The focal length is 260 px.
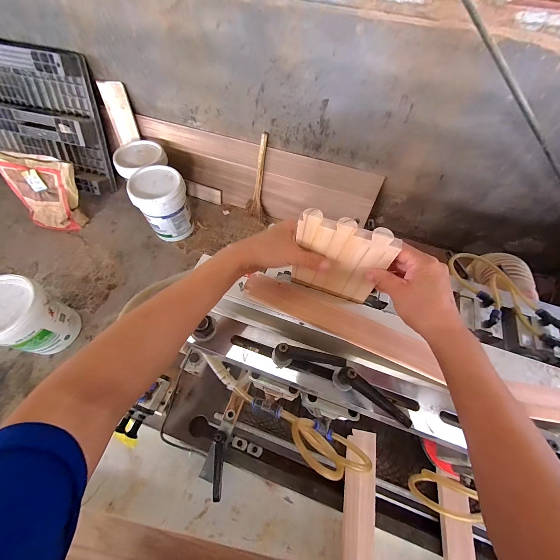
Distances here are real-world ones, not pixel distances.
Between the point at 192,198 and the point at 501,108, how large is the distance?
1797 mm

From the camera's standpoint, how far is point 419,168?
138.5 centimetres

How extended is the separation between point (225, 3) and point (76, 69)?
0.975 m

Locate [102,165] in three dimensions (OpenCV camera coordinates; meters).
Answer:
(-1.220, -0.784, 1.754)

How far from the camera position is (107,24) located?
1.319 meters

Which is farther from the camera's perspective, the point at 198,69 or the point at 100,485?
the point at 198,69

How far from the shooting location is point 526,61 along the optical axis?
0.917 meters

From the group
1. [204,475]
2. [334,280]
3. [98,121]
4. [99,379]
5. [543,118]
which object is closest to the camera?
[99,379]

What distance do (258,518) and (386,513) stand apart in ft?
0.720

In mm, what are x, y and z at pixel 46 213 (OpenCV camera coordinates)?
(-1416, -402, 1547)

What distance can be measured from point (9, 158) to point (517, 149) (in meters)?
2.587

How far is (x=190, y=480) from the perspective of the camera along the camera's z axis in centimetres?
45.8

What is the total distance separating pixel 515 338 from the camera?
48.1cm

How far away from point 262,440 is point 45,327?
1.252 m

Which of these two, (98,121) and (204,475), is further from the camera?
(98,121)

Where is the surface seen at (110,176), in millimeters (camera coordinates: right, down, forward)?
(-1188, -729, 1792)

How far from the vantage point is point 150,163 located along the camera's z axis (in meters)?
1.587

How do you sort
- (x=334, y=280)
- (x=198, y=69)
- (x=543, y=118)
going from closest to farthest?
1. (x=334, y=280)
2. (x=543, y=118)
3. (x=198, y=69)

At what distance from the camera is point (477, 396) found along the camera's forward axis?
23.0 cm

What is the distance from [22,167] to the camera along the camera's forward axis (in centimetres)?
146.8

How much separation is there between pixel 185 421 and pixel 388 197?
158.1cm

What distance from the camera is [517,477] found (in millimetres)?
203

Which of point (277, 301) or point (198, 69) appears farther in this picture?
point (198, 69)
